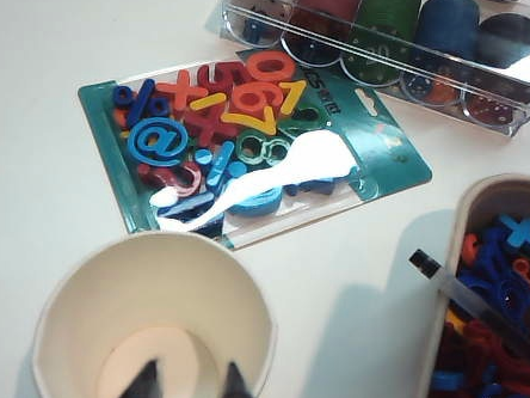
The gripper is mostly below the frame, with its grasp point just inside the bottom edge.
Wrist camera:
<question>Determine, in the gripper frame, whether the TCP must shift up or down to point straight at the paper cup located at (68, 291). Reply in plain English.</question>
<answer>The gripper should go down.</answer>
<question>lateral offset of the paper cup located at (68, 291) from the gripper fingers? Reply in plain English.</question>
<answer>Close to 49 millimetres to the left.</answer>
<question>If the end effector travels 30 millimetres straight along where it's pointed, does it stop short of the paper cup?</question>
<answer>Yes.</answer>
